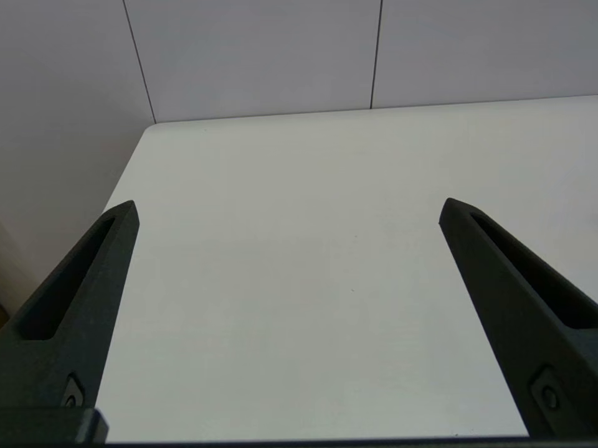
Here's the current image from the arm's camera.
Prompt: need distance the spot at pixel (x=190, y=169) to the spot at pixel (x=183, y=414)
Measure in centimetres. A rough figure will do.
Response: 37 centimetres

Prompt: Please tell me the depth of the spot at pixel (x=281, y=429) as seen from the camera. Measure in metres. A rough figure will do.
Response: 0.31 metres

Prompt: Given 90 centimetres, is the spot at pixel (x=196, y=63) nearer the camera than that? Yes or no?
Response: yes

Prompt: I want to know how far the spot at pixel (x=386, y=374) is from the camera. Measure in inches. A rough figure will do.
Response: 14 inches

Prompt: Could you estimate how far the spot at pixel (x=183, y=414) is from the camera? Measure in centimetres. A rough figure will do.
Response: 31 centimetres

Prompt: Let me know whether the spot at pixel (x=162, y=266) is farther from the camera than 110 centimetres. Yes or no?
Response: no

